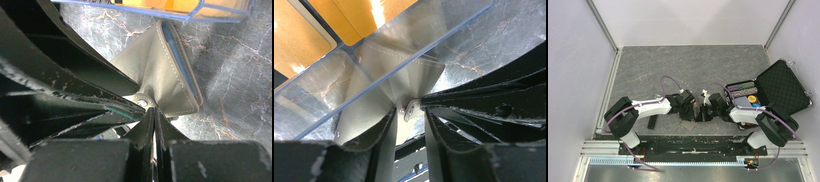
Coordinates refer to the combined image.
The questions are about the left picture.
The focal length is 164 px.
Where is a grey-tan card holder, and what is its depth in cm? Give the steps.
Location: (163, 72)
Endpoints: (137, 38), (199, 109)
Apparent size = √((199 − 137)² + (109 − 38)²) = 94 px
Physical size ≈ 7.6 cm
Depth = focal length × physical size / apparent size = 164 × 7.6 / 94 = 13.3 cm
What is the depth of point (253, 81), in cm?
10.4
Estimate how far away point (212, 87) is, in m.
0.123
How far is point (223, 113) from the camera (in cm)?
12.3
